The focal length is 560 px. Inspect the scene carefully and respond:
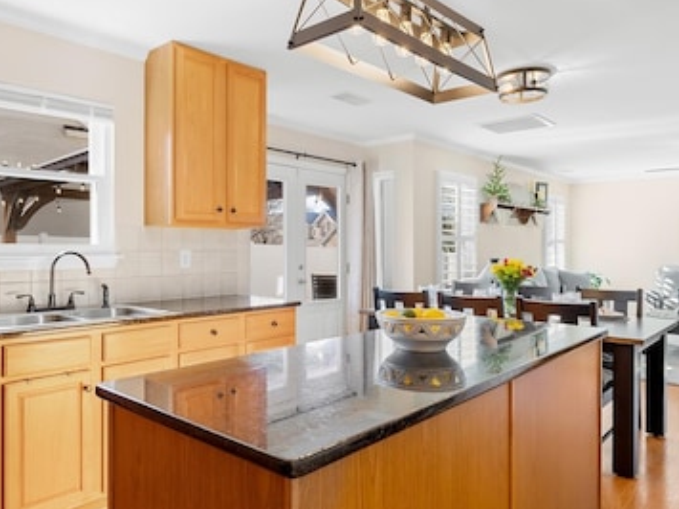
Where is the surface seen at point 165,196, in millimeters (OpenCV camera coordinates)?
(-1025, -341, 3200)

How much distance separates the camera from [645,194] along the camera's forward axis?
949 centimetres

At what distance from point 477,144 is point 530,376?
16.7ft

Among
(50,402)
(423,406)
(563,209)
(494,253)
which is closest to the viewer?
(423,406)

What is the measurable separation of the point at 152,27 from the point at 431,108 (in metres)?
2.57

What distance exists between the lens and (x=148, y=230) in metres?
3.36

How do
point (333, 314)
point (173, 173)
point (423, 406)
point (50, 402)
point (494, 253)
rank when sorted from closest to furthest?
point (423, 406)
point (50, 402)
point (173, 173)
point (333, 314)
point (494, 253)

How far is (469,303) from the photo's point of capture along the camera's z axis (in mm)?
3747

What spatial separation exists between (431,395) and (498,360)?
46 centimetres

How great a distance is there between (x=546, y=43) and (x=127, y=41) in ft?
7.91

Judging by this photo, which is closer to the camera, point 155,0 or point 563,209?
point 155,0

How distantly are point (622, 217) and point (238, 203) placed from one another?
26.4ft

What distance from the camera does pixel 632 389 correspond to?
10.5 feet

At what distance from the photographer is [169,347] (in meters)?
2.78

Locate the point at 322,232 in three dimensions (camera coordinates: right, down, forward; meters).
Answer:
(-0.19, -0.21, 5.49)

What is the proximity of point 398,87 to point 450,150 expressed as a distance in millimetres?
4560

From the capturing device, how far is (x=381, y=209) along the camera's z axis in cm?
609

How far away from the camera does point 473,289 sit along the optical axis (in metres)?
5.20

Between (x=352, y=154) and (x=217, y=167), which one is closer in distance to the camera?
(x=217, y=167)

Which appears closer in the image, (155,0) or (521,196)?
(155,0)

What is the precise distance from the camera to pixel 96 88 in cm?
310

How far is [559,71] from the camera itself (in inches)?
156

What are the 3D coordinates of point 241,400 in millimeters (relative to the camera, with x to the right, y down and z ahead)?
(-217, 320, 1213)
